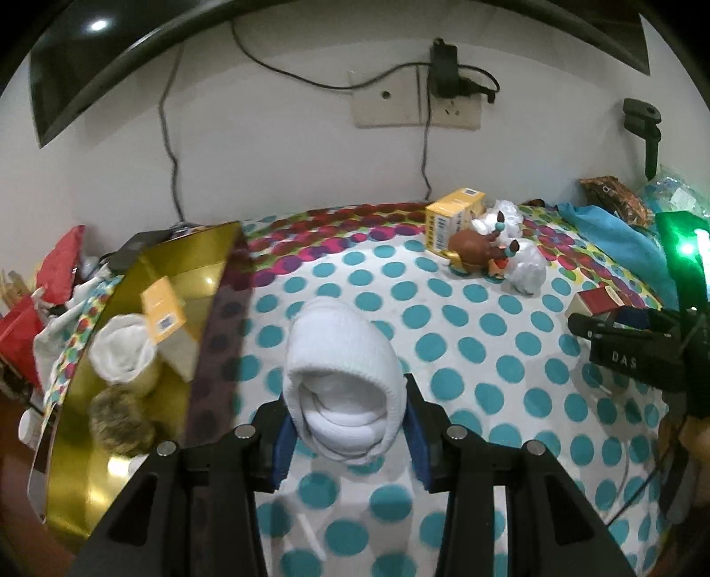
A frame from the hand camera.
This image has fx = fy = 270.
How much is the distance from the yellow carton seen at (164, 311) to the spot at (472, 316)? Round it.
24 centimetres
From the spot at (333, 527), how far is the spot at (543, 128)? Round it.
50 centimetres
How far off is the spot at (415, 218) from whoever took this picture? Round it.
33 centimetres
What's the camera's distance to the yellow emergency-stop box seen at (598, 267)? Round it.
not visible
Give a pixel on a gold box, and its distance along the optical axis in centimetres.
(201, 275), 28 centimetres
